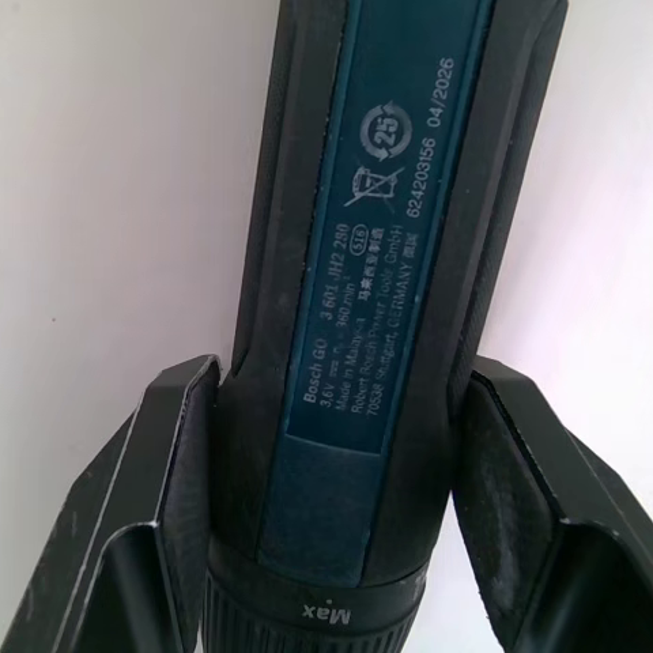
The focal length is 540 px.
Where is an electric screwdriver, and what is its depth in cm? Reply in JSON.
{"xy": [403, 105], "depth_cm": 6.3}
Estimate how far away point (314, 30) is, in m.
0.065
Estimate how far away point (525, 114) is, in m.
0.067
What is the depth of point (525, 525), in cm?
6.3
